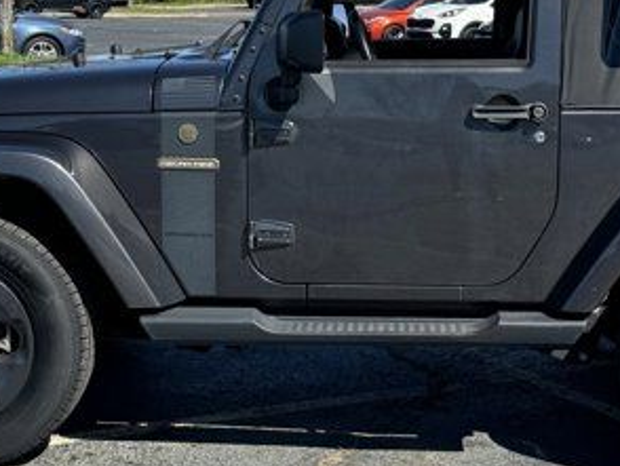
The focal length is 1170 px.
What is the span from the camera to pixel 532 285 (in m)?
3.82

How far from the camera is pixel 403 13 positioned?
1097 inches

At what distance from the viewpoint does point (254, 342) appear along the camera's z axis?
3950 mm

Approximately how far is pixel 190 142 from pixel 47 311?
72 cm

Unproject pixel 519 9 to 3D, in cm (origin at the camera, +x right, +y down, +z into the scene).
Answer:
(77, -82, 426)

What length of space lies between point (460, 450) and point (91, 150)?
167 centimetres

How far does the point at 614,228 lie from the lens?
3.71m

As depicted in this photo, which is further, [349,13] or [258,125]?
[349,13]

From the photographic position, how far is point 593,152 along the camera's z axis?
3.70m

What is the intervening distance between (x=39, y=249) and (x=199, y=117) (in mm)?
685

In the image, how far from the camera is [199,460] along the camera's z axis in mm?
4128

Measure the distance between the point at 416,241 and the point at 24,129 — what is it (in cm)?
135

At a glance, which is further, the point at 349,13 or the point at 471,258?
the point at 349,13

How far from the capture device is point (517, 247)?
3.79 metres

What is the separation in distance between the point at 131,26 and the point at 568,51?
37670 millimetres

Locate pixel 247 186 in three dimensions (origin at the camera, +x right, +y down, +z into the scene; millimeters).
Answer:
(-202, -152, 3824)

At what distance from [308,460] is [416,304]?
2.29 feet

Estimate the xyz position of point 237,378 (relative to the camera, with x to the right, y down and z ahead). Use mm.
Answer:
(-307, 613, 5027)

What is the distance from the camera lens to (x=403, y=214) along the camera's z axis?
3784 mm

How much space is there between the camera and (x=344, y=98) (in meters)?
3.75
